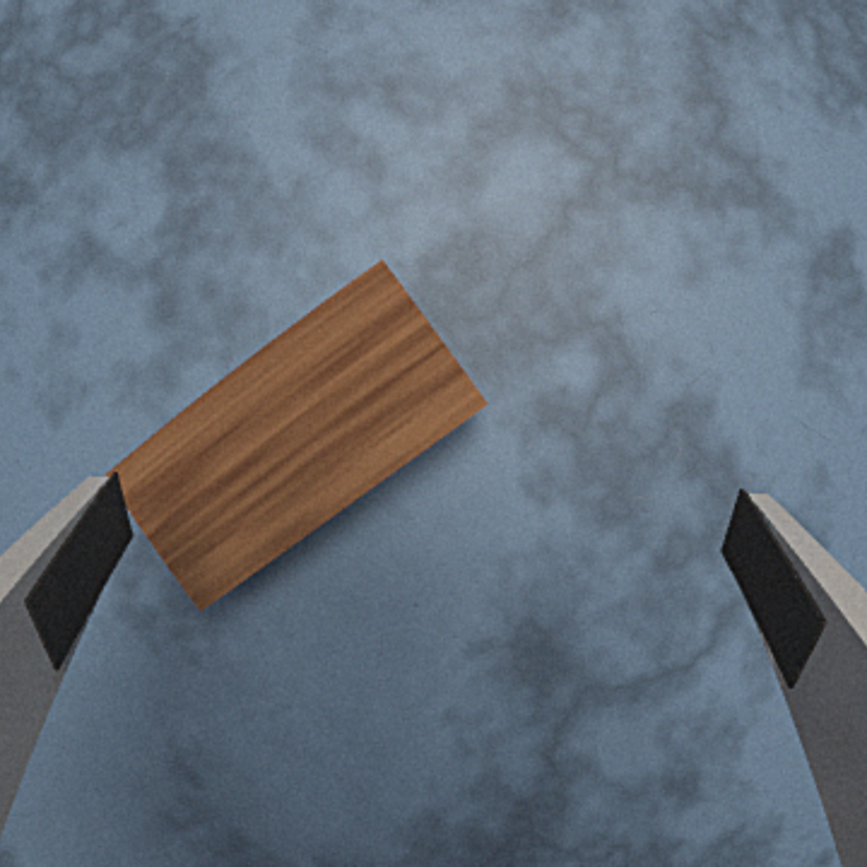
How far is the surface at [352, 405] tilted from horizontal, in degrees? 0
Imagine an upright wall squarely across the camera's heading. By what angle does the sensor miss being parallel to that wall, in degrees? 88
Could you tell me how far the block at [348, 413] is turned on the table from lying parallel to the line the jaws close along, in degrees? 37
